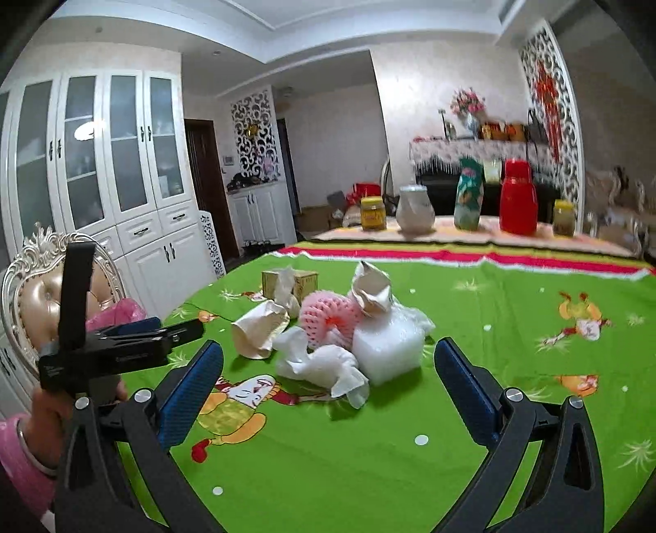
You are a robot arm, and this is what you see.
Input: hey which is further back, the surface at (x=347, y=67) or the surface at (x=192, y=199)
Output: surface at (x=347, y=67)
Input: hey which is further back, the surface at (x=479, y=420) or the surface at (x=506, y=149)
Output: surface at (x=506, y=149)
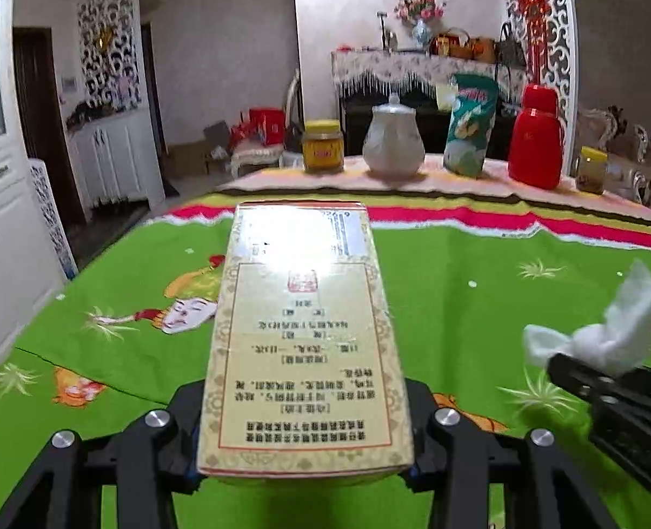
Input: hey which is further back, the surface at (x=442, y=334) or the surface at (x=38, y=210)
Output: surface at (x=38, y=210)
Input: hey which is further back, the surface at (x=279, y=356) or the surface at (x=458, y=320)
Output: surface at (x=458, y=320)
